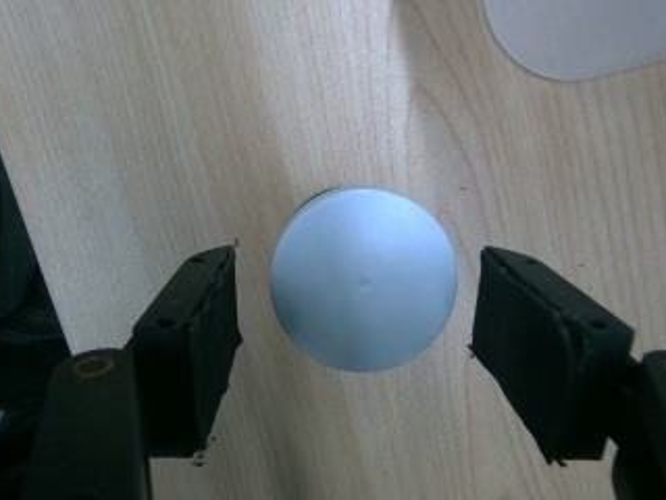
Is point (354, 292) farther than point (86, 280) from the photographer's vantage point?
No

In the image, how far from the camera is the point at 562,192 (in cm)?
14.9

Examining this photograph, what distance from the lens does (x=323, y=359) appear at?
9.7cm

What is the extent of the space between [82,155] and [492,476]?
17.7 centimetres

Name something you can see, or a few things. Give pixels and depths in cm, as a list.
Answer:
- pale grey lid [363,278]: 9.5 cm

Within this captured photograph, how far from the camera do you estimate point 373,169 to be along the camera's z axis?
14.5cm

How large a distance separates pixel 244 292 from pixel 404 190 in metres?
0.06

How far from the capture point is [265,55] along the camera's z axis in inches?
5.43

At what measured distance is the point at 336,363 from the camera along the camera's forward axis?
97 mm

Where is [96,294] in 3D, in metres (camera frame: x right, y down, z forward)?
(-0.078, 0.015, 0.146)

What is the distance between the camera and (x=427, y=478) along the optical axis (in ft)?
0.53

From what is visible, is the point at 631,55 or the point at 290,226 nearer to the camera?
the point at 290,226

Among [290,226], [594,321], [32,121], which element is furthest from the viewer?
[32,121]

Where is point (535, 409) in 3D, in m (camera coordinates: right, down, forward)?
(0.035, 0.027, 0.079)

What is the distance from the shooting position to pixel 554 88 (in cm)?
14.4

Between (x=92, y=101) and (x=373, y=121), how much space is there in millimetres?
88

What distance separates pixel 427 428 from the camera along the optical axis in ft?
0.52

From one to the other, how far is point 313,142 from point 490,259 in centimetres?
7.1
